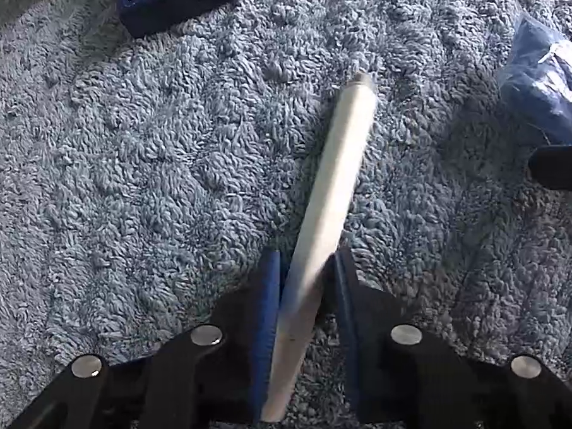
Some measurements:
**Question:** Can you tell whether the white stick is broader than 0.03 metres? Write 1 for yes and 0 for no.
**Answer:** 0

**Question:** camera to the white stick distance pls
[m]
**Answer:** 0.122

